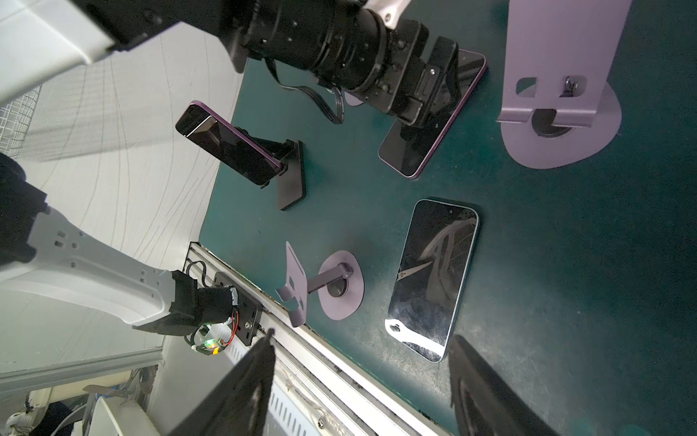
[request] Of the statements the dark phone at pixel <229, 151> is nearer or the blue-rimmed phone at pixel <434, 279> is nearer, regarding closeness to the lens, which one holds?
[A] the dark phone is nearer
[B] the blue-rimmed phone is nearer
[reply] [B] the blue-rimmed phone is nearer
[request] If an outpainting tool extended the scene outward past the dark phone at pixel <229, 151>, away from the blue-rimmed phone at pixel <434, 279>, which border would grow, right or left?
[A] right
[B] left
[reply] [B] left
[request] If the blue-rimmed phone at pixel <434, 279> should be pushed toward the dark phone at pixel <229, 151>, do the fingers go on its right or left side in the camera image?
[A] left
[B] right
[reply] [B] right
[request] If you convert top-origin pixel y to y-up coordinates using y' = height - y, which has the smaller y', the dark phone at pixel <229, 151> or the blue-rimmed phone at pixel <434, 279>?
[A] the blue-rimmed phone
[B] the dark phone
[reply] [A] the blue-rimmed phone
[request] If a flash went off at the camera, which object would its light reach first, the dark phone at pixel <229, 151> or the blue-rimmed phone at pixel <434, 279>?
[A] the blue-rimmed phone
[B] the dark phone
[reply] [A] the blue-rimmed phone
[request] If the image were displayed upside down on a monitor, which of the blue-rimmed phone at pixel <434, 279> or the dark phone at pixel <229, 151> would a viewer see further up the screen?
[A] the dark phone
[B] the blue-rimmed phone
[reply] [B] the blue-rimmed phone
